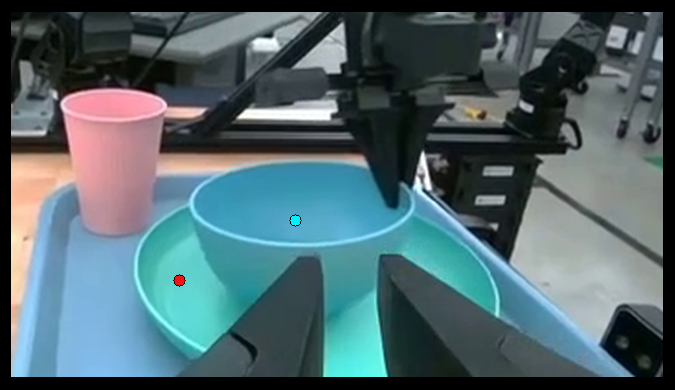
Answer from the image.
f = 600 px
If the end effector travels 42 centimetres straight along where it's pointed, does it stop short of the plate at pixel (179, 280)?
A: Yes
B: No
B
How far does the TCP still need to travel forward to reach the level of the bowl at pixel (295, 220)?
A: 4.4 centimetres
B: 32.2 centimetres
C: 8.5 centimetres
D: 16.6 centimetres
B
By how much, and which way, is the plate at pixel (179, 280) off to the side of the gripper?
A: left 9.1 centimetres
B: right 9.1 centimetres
A
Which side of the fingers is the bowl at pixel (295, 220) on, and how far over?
Left 0.7 centimetres
